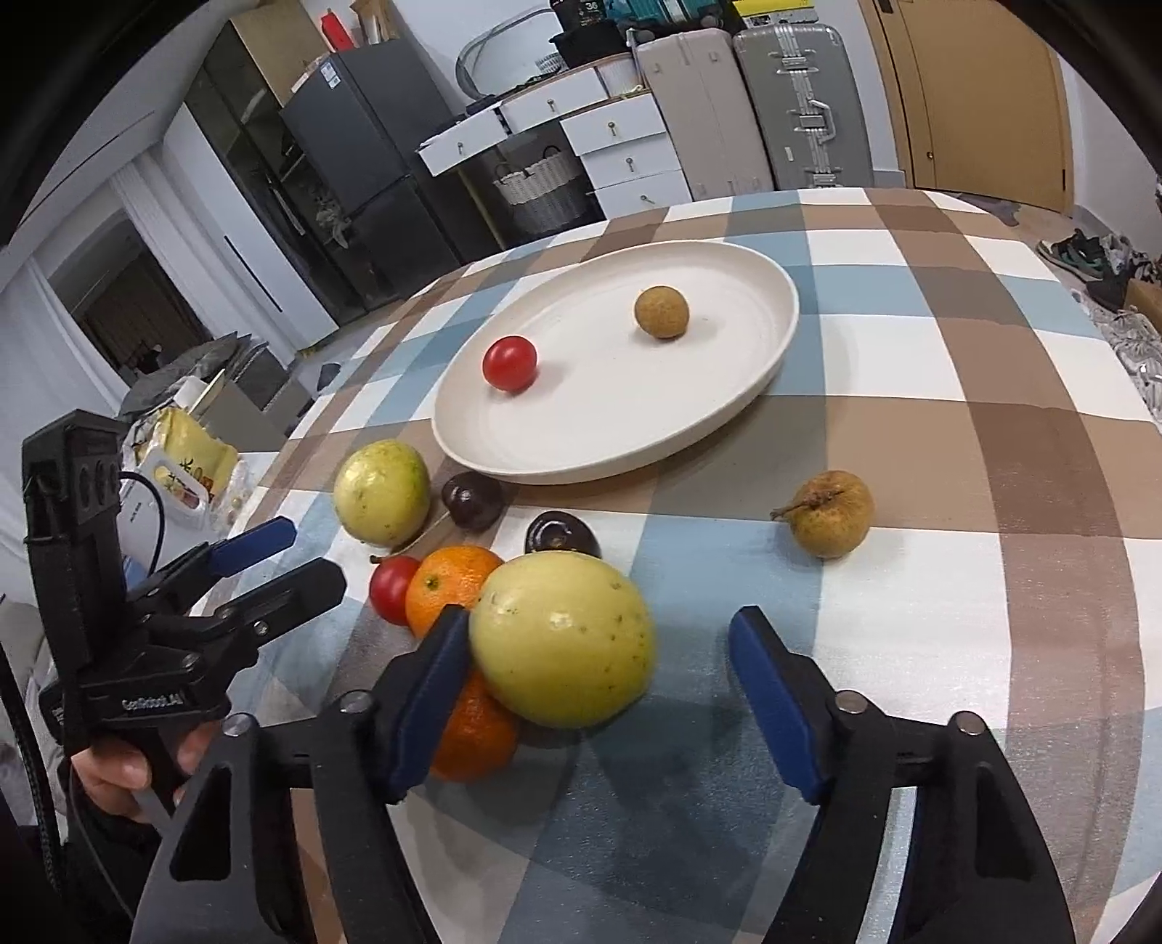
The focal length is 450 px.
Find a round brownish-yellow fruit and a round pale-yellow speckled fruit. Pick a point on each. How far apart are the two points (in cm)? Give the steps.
Round brownish-yellow fruit: pixel (659, 309), depth ≈ 20.7 cm
Round pale-yellow speckled fruit: pixel (558, 630), depth ≈ 9.6 cm
Gap across the image ≈ 13.1 cm
Depth gap = 20.7 - 9.6 = 11.1 cm
Straight-line distance = √(gap across the image² + depth gap²) = √(13.1² + 11.1²) = 17.2 cm
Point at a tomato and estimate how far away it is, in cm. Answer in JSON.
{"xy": [510, 361], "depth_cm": 22.6}
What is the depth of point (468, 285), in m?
0.44
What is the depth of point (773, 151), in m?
1.01
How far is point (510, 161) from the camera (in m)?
1.58
